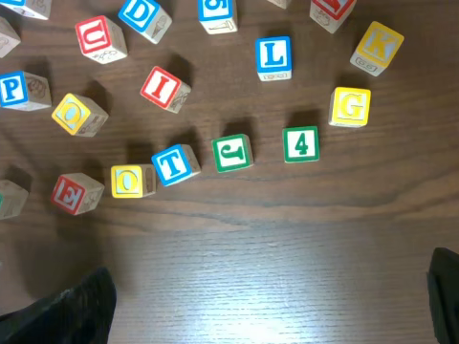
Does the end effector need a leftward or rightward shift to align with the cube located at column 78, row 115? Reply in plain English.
Left, no doubt.
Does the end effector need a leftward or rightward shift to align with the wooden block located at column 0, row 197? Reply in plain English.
Left, no doubt.
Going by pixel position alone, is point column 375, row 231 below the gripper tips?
No.
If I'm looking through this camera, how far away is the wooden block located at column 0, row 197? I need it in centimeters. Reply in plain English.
30.0 centimeters.
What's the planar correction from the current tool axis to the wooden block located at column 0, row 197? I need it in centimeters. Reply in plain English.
It's 25.6 centimeters left and 7.7 centimeters down in the gripper's frame.
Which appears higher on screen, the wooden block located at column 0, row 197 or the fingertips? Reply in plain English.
The wooden block located at column 0, row 197 is higher in the picture.
